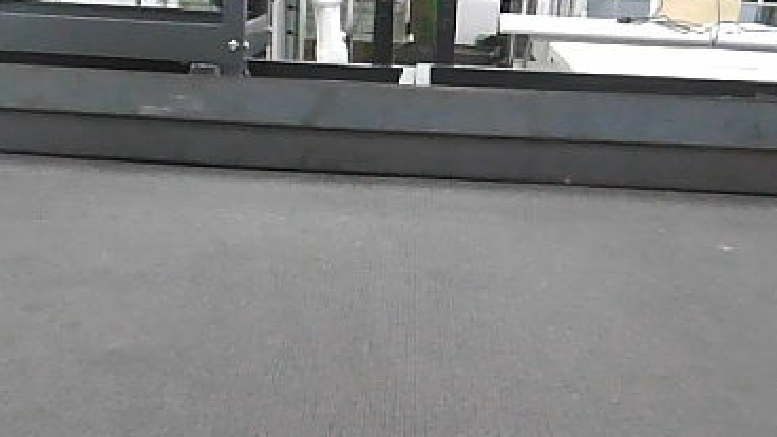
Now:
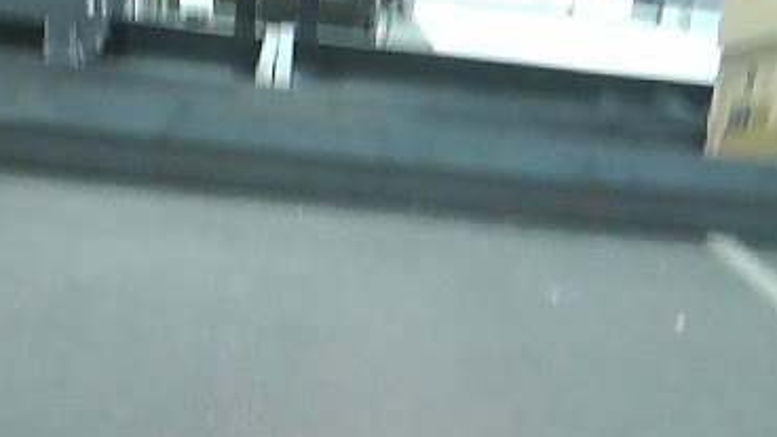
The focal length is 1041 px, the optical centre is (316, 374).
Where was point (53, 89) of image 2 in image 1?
[202, 88]
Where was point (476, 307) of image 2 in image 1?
[640, 259]
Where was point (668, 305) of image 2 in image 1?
out of view
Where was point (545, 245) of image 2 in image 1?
[711, 211]
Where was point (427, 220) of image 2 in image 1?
[581, 193]
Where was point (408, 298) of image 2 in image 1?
[566, 254]
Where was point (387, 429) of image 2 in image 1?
[554, 357]
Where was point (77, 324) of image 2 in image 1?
[228, 277]
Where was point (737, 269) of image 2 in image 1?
out of view
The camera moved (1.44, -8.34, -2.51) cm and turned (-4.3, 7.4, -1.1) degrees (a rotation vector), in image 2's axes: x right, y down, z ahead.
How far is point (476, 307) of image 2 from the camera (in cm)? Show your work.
In image 1: (640, 259)
Lens distortion: small
With the camera's turn undone = (640, 259) rotated by (4.3, -7.4, 1.1) degrees = (503, 189)
Disparity in y = 189 - 307 = -118 px
Pixels from centre = 189 - 374 = -185 px
Depth = (focal length * move down - pixels from centre * move ahead) / disparity = (1041 * (-8.34) - (-185) * (-2.51)) / (-118) = (-8681.94 - 464.35) / (-118) = -9146.29 / (-118) = 77.5 cm
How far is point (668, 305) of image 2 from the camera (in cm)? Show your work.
In image 1: out of view, so can't triangulate
Estimated depth ≈ 82.0 cm
